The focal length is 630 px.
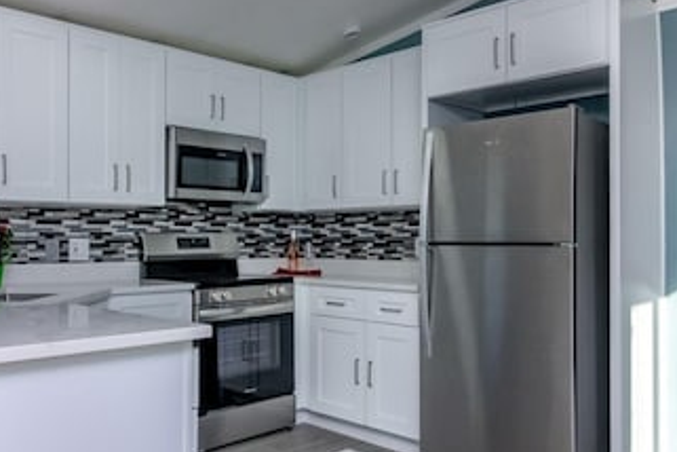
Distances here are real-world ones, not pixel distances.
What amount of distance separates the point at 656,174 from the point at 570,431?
130 centimetres

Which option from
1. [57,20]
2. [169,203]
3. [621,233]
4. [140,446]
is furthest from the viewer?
[169,203]

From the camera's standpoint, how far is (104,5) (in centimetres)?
321

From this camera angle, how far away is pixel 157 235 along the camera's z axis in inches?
147

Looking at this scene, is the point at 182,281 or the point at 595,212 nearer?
the point at 595,212

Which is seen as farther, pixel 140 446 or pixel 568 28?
pixel 568 28

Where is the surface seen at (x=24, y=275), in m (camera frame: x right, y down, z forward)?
(-1.66, 0.26, 3.17)

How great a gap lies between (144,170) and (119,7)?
87cm

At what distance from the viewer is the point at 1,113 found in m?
2.89

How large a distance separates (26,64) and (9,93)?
0.58 feet

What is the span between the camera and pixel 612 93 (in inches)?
106

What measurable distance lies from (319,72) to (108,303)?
216cm

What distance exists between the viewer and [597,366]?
2778 mm

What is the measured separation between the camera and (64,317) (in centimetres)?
177

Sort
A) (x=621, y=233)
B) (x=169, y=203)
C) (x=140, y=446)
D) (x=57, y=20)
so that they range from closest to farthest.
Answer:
(x=140, y=446)
(x=621, y=233)
(x=57, y=20)
(x=169, y=203)

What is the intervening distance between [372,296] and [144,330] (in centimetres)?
213

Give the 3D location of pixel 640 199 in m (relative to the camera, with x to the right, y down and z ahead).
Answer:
(1.33, -0.12, 2.90)

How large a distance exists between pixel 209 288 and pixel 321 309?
74 centimetres

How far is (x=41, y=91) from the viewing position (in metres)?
3.04

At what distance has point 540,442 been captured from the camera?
2.68 meters

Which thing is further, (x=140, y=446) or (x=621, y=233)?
(x=621, y=233)

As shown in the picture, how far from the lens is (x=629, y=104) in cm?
280

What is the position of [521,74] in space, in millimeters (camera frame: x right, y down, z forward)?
(838, -698, 2998)
